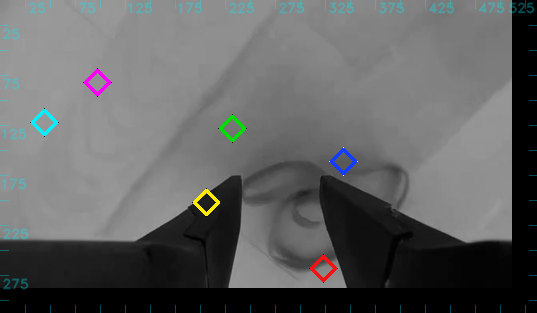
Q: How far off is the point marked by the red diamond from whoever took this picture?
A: 12.4 cm
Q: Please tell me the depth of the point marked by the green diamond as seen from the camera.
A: 11.3 cm
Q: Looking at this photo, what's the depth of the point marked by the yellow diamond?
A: 7.7 cm
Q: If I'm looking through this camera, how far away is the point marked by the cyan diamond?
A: 11.8 cm
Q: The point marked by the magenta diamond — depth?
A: 11.3 cm
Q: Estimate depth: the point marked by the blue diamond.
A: 11.4 cm
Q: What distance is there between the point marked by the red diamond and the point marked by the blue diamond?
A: 5.3 cm
